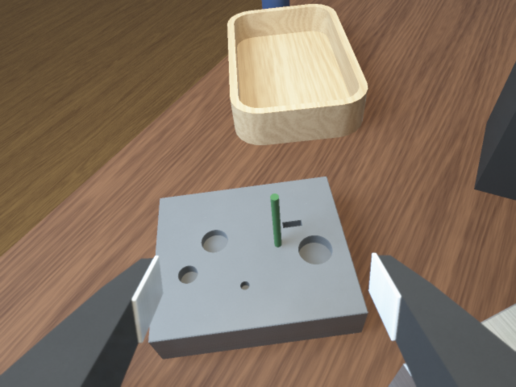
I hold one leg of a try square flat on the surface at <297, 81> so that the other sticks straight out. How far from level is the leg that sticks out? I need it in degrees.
90
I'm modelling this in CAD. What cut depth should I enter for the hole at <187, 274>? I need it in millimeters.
8
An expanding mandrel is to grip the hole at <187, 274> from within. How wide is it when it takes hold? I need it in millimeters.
13
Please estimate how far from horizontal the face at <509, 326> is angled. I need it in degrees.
0
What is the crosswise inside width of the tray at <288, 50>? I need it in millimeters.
112
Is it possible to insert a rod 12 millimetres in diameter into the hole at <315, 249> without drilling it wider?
yep
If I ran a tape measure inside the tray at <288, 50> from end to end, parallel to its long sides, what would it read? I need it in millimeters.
186
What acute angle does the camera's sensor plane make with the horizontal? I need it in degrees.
41
